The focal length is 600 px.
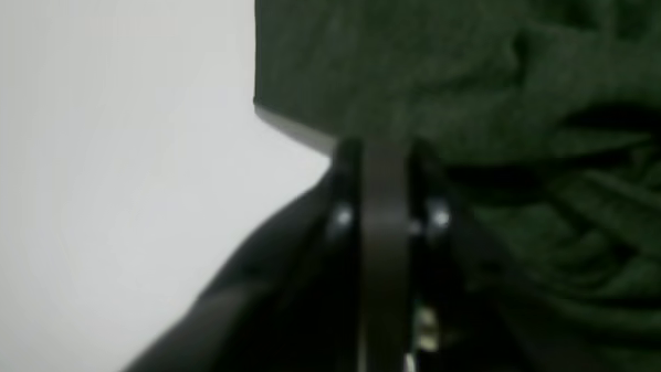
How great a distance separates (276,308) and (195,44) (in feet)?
0.457

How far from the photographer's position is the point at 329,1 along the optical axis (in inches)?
7.37

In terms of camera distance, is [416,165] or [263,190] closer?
[416,165]

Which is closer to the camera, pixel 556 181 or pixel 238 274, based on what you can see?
pixel 238 274

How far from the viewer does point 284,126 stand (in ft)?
0.615

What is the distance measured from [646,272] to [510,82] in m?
0.064

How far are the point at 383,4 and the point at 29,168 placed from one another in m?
0.123

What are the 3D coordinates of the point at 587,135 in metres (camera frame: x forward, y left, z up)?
(0.151, -0.067, 0.013)

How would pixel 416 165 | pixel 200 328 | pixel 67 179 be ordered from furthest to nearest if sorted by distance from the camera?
pixel 67 179, pixel 416 165, pixel 200 328

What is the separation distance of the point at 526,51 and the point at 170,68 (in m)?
0.111

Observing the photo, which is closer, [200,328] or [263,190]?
[200,328]

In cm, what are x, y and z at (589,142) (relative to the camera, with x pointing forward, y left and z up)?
(15.1, -6.7, 1.1)

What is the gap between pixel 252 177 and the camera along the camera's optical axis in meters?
0.186

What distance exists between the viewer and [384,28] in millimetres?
182

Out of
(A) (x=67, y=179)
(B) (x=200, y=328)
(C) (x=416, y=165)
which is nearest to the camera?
(B) (x=200, y=328)

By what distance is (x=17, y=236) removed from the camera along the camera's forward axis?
196mm

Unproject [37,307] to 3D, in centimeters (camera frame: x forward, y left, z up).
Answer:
(18.9, 8.9, -3.7)

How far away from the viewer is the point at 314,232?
0.095m

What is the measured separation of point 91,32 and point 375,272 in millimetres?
153

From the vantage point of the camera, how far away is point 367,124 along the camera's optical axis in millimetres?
178

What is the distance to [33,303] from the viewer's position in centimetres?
19.0

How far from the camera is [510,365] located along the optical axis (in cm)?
6.9
